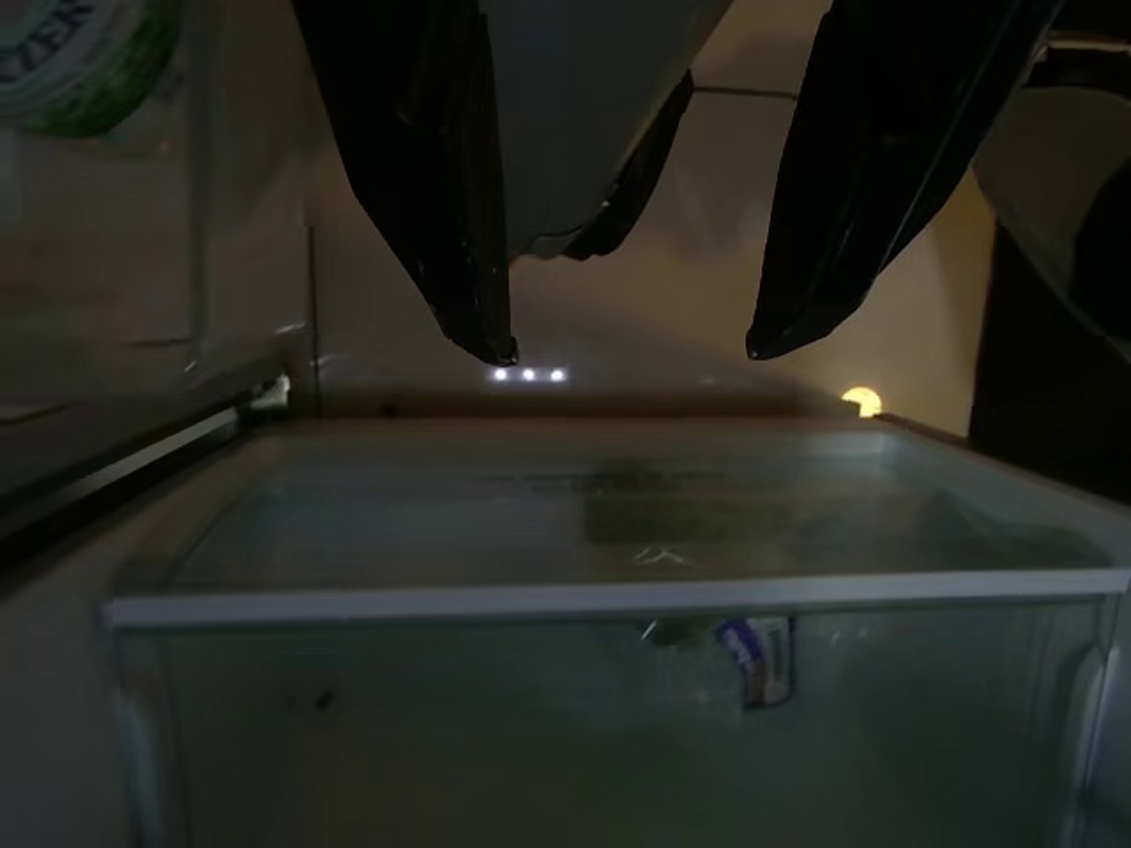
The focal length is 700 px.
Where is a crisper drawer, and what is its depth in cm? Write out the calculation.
Pixel: (587, 566)
Edge pixels: (113, 633), (1108, 633)
Size in the image = 1108 − 113 = 995 px
Real size ≈ 46.8 cm
Distance = focal length × real size ÷ size in the image = 700 × 46.8 ÷ 995 = 32.9 cm
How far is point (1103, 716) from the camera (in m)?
0.35
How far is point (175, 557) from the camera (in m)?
0.33
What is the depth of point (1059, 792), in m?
0.37
